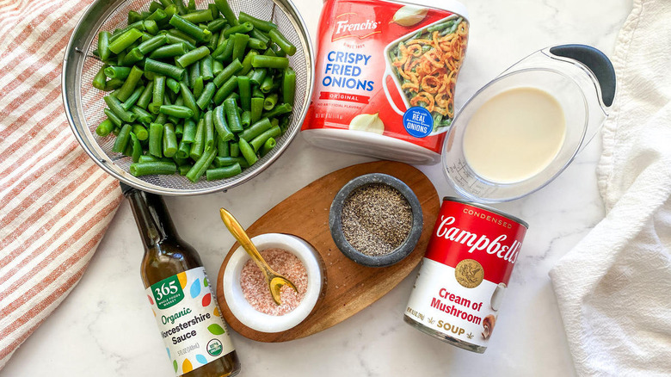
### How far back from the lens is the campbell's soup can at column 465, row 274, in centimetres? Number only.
46.1

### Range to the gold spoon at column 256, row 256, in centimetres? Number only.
47.7

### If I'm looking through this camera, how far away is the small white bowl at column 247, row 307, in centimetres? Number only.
48.2

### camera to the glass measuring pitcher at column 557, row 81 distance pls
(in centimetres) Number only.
50.0

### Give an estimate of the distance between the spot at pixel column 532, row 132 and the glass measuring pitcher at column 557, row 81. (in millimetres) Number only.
48

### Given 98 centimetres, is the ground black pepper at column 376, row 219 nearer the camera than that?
yep

